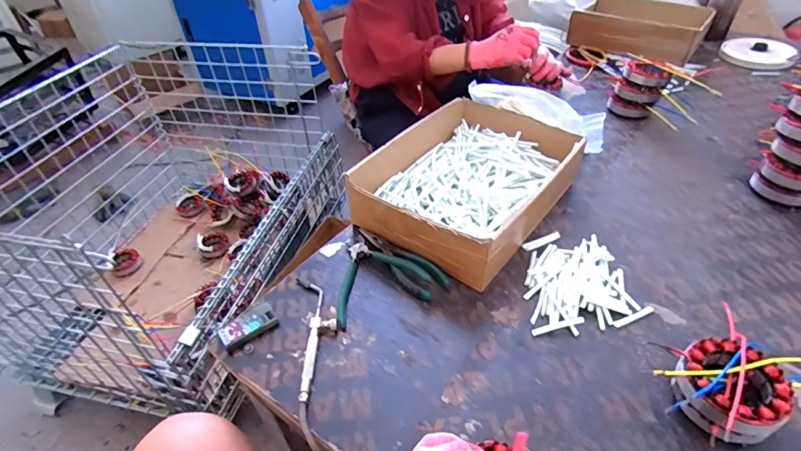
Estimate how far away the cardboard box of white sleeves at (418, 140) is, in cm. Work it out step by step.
Edges: (362, 159), (521, 245)
Actual size ≈ 28.2 cm
Size in pixels = √((521 - 362)² + (245 - 159)²) = 181 px
Focal length ≈ 440 px
Distance from the camera = focal length × actual size / size in pixels = 440 × 28.2 / 181 = 68.6 cm
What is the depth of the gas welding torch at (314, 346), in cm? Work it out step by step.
Edges: (303, 280), (305, 402)
Actual size ≈ 14.7 cm
Size in pixels = √((305 - 303)² + (402 - 280)²) = 122 px
Distance from the camera = focal length × actual size / size in pixels = 440 × 14.7 / 122 = 53.0 cm
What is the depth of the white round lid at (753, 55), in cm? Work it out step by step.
Edges: (717, 51), (798, 57)
Actual size ≈ 20.4 cm
Size in pixels = √((798 - 717)² + (57 - 51)²) = 81 px
Distance from the camera = focal length × actual size / size in pixels = 440 × 20.4 / 81 = 110.8 cm
